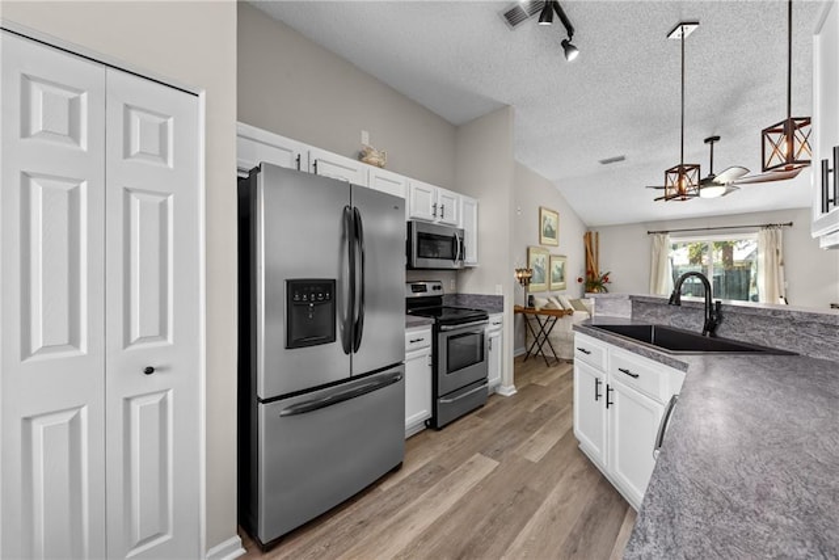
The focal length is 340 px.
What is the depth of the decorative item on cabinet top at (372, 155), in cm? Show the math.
Edges: (358, 152), (386, 163)
True span ≈ 25.4 cm
Span in the image = √((386 − 358)² + (163 − 152)²) = 30 px
Distance from the camera = focal length × true span ÷ span in the image = 340 × 25.4 ÷ 30 = 287.9 cm
